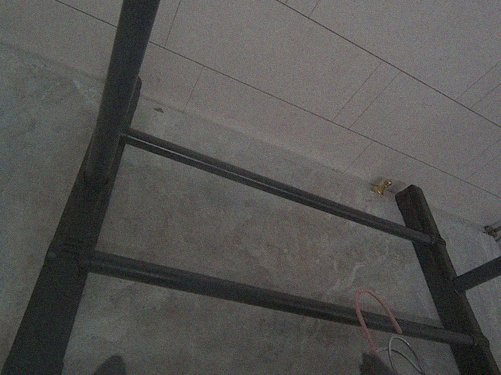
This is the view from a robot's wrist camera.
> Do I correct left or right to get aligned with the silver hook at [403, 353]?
right
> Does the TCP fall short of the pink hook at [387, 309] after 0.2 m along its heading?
Yes
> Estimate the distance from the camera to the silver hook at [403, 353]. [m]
0.448
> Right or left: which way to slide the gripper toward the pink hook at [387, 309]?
right
